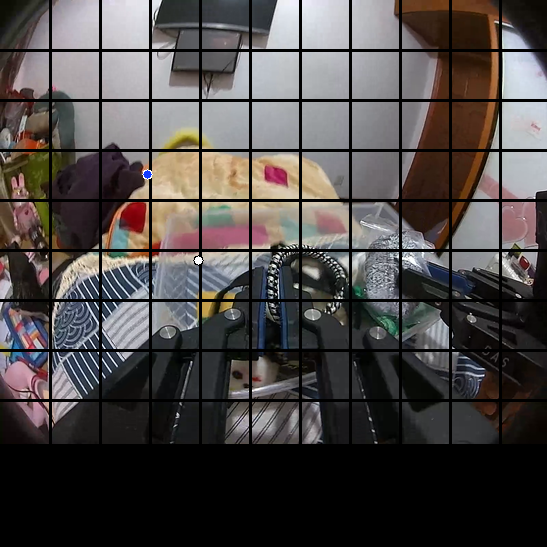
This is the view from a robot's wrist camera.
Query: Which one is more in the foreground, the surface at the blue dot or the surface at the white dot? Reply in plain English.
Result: The surface at the white dot, it seems.
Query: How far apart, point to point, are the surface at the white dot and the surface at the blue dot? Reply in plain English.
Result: Estimated: 501 millimetres.
